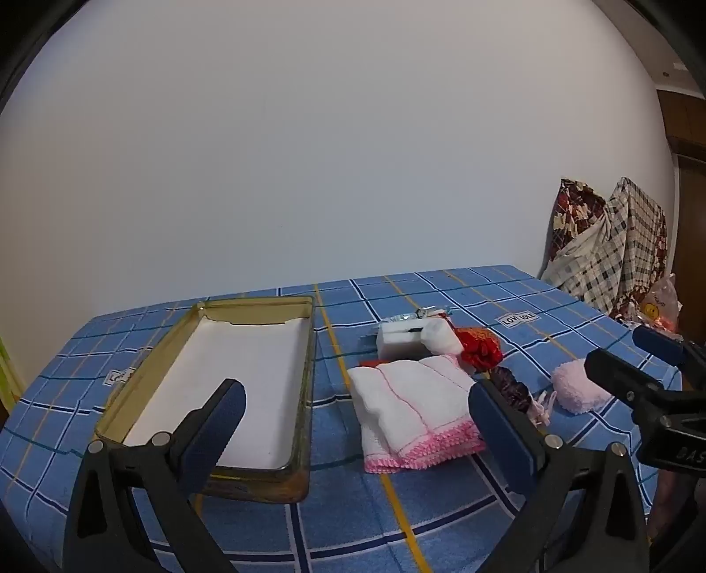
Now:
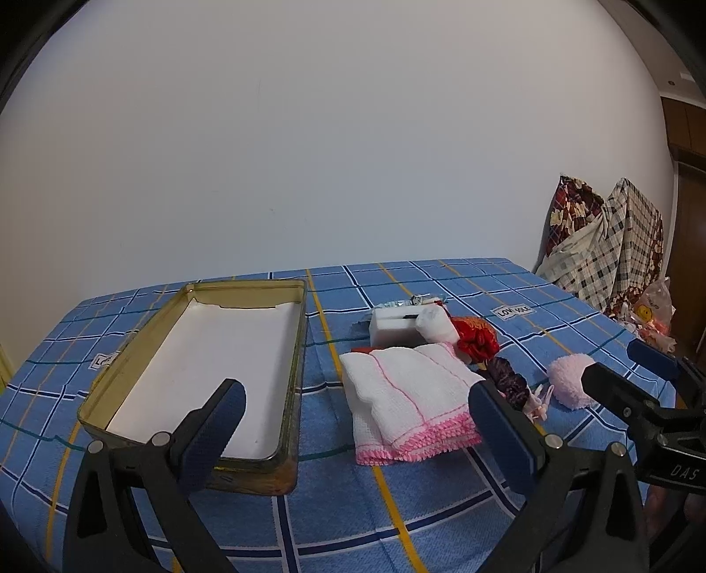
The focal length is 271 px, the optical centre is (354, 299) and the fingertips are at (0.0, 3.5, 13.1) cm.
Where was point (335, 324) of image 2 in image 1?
[344, 338]
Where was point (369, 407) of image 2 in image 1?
[377, 418]
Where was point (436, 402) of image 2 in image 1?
[440, 411]
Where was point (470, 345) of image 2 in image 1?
[473, 356]
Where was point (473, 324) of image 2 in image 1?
[477, 334]
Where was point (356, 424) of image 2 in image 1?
[364, 434]
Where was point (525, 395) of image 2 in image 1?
[527, 402]
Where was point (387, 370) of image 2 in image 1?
[393, 382]
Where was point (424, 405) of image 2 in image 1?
[428, 415]
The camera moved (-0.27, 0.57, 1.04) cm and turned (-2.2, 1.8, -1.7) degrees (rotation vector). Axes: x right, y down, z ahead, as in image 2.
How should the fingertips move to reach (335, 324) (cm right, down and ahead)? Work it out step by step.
In image 1: (344, 338)
Lens distortion: small
Corrected for the turn = (344, 338) rotated by (2.2, -1.8, 1.7) degrees = (335, 327)
Disparity in y = 327 - 324 = 3 px, too small to triangulate
Depth ≈ 35.3 cm
Right of the camera = (x - centre x) × depth / focal length = (335 - 354) × 35.3 / 271 = -2.5 cm
Down from the camera = (y - centre y) × depth / focal length = (324 - 299) × 35.3 / 271 = 3.3 cm
Offset = (right, down, depth) - fingertips = (-2.5, 3.3, 35.3) - (0.0, 3.5, 13.1) = (-2.5, -0.2, 22.2) cm
Between the fingers? no
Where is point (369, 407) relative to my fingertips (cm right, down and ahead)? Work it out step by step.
In image 1: (377, 418)
Lens distortion: small
Corrected for the turn = (377, 418) rotated by (2.2, -1.8, 1.7) degrees = (365, 406)
Disparity in x = 365 - 369 = -4 px, too small to triangulate
Depth ≈ 18.3 cm
Right of the camera ≈ 1.1 cm
Down from the camera ≈ 7.7 cm
Offset = (right, down, depth) - fingertips = (1.1, 7.7, 18.3) - (0.0, 3.5, 13.1) = (1.1, 4.2, 5.2) cm
Between the fingers? no
